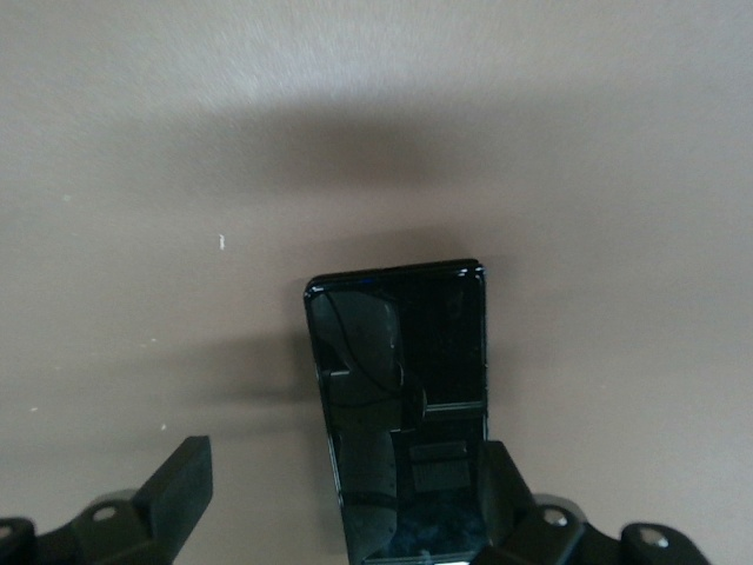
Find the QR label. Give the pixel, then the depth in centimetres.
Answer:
QR label not found
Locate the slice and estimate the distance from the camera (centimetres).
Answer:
not in view
